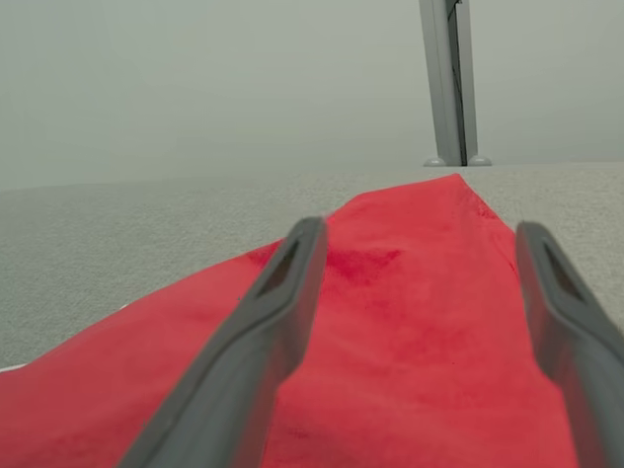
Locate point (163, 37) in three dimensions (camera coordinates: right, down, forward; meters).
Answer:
(-0.226, -0.307, 0.800)

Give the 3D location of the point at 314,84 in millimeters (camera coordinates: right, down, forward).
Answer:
(4, -228, 742)

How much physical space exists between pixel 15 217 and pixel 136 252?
0.717ft

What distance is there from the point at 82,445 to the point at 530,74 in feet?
2.056

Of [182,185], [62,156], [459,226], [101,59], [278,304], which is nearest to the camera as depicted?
[278,304]

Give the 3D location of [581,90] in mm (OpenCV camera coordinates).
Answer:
(361, -197, 590)

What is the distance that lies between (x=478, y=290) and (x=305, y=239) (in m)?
0.168

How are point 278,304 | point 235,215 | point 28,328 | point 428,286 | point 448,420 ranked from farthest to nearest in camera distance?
point 235,215 > point 28,328 > point 428,286 > point 448,420 > point 278,304

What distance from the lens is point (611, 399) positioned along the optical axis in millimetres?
61

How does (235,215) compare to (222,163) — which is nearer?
(235,215)

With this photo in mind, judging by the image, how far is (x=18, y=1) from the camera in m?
0.867

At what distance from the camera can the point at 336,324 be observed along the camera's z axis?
24.3 centimetres

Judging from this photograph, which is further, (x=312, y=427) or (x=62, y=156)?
(x=62, y=156)

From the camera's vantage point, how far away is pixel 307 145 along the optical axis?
0.807 meters

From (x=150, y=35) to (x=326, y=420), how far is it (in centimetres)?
76.8

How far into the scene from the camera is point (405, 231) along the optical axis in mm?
287

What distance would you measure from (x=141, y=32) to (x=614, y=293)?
79.3cm

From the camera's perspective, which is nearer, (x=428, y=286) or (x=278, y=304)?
(x=278, y=304)

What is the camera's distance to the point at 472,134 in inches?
27.19

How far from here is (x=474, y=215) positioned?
12.23 inches

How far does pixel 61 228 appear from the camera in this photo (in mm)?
495

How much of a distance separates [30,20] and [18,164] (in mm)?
322

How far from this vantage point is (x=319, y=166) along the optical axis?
32.17 inches
